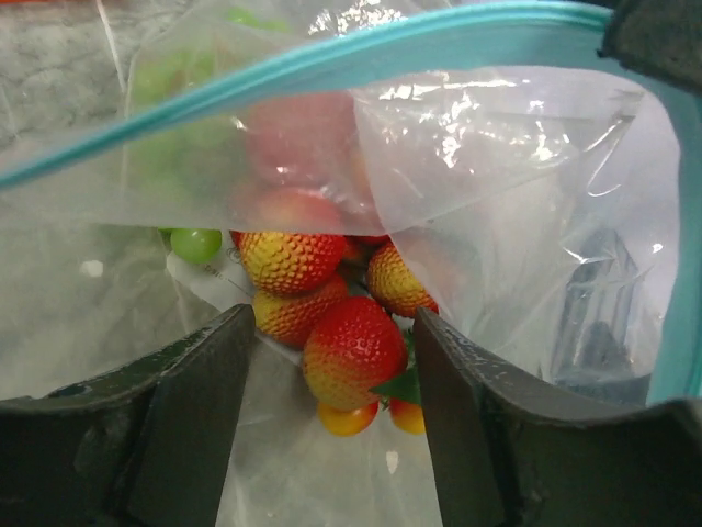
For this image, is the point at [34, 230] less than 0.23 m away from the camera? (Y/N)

Y.

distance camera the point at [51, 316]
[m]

0.141 m.

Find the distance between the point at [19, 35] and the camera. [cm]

16.2 cm.

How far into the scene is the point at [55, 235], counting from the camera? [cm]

14.9 cm.

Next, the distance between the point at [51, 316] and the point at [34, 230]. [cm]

3.1 cm.

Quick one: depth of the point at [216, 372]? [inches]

4.5 in.

